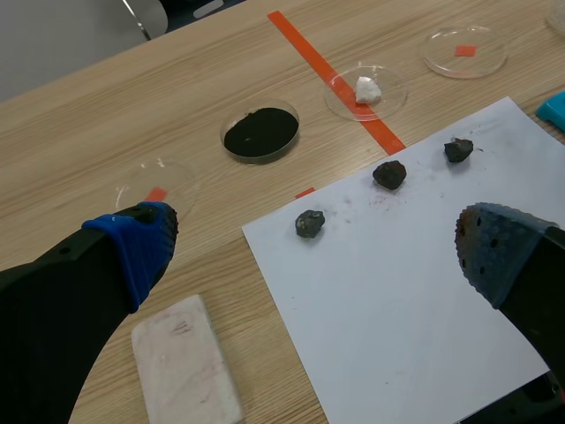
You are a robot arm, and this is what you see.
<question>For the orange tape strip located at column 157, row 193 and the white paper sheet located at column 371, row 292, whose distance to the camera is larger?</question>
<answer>the orange tape strip</answer>
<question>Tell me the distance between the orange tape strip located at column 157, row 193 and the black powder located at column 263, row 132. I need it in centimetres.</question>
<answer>13.2cm</answer>
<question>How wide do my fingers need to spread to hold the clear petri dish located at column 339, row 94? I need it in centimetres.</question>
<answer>9.1cm</answer>
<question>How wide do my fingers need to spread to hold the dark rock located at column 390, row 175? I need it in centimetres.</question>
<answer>2.7cm</answer>
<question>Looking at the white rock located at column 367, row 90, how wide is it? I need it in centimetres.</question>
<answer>2.7cm</answer>
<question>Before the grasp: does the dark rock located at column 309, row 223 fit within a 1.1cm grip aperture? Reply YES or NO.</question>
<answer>NO</answer>
